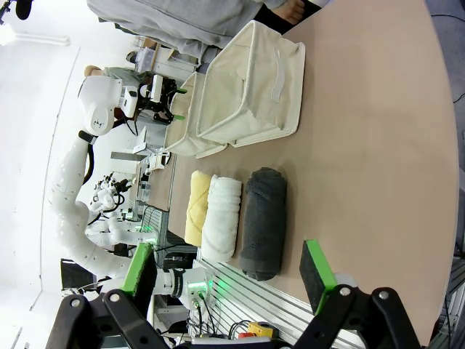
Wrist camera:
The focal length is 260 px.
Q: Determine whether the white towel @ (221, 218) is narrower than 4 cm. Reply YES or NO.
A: NO.
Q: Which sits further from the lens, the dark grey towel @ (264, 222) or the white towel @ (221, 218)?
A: white towel
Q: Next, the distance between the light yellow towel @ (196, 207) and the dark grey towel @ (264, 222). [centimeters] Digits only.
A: 35
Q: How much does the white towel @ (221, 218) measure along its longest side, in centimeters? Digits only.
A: 21
